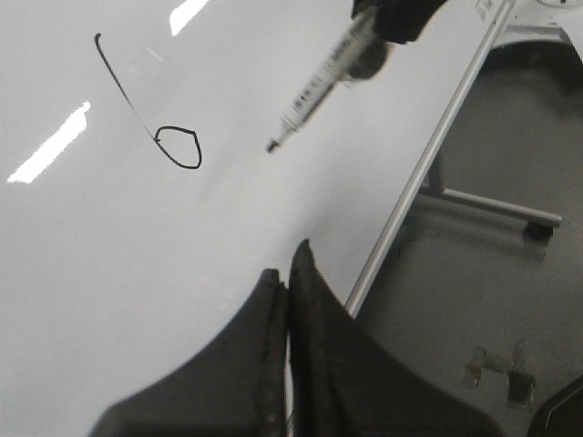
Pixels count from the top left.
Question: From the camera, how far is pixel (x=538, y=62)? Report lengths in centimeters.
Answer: 151.7 centimeters

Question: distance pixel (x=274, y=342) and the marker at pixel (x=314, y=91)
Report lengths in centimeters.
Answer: 18.9 centimeters

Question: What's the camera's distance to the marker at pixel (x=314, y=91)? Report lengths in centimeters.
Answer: 25.3 centimeters

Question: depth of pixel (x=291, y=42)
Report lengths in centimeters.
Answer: 41.8 centimeters

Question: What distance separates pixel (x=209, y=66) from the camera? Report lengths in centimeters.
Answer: 37.2 centimeters

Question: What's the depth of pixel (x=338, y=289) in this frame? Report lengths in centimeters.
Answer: 43.2 centimeters

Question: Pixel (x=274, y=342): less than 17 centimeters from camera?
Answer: yes

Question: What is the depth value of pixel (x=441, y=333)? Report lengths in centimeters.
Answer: 111.4 centimeters

